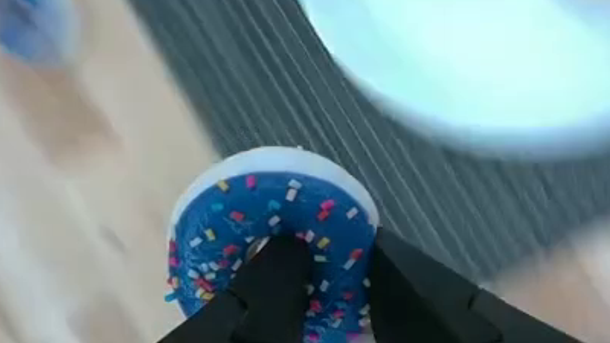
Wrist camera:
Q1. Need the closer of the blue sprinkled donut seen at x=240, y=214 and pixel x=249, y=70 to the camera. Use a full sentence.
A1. The blue sprinkled donut seen at x=240, y=214 and pixel x=249, y=70 differ in depth, and the closer of them is the blue sprinkled donut seen at x=240, y=214.

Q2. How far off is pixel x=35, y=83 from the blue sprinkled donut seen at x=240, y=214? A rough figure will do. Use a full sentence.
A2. The blue sprinkled donut seen at x=240, y=214 and pixel x=35, y=83 are 23 cm apart.

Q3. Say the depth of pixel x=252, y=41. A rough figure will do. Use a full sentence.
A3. Pixel x=252, y=41 lies at roughly 24 cm from the camera.

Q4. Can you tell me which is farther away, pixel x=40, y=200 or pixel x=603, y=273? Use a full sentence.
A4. Of the pair pixel x=40, y=200 and pixel x=603, y=273, the one farther out is pixel x=40, y=200.

